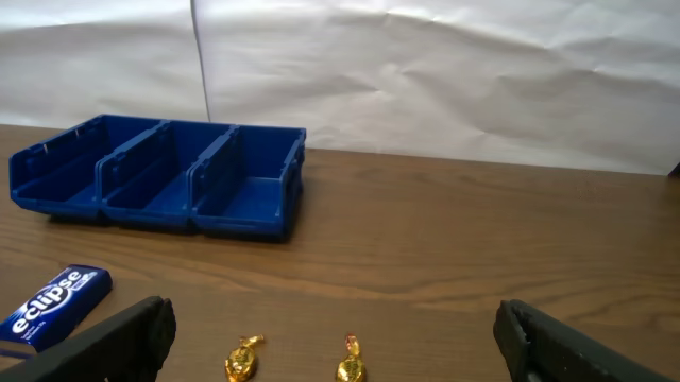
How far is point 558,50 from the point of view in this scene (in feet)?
1.64

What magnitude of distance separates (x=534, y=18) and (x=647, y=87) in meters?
0.21

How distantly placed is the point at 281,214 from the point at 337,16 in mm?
315

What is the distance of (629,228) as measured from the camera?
0.44 metres

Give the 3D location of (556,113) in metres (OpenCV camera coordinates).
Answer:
(0.345, -0.129, 0.546)

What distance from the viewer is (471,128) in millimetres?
570

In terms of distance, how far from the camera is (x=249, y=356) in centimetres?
25.4

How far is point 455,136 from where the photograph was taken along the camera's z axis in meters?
0.58

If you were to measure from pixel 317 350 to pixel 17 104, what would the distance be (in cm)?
73.4

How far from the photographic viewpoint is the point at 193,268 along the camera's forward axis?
34.3 centimetres

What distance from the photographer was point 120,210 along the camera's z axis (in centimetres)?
36.8

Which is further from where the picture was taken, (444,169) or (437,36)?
(444,169)

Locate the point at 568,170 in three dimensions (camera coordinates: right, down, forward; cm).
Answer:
(39.2, -4.1, 58.7)

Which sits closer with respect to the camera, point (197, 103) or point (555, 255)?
point (555, 255)

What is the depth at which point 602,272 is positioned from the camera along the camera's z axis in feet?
1.21

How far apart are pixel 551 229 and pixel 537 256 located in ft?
0.22

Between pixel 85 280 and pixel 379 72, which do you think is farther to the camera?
pixel 379 72

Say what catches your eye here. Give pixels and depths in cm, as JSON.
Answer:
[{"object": "blue tray", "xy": [159, 174], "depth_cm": 45.8}, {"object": "gum pack", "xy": [53, 302], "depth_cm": 26.9}]
